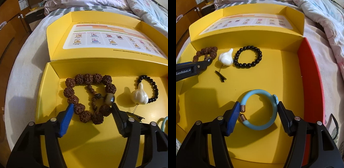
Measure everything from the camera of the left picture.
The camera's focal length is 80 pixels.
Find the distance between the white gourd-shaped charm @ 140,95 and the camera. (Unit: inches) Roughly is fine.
4 in, roughly.
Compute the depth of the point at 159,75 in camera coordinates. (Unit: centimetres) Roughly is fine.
The camera is 15 cm from the point at 159,75.
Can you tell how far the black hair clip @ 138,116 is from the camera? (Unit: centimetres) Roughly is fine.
Roughly 11 cm from the viewpoint.
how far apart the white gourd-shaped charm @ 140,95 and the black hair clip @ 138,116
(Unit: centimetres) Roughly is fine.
roughly 4 cm
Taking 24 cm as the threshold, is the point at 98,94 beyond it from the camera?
no
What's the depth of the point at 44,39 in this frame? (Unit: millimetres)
208 mm from the camera.
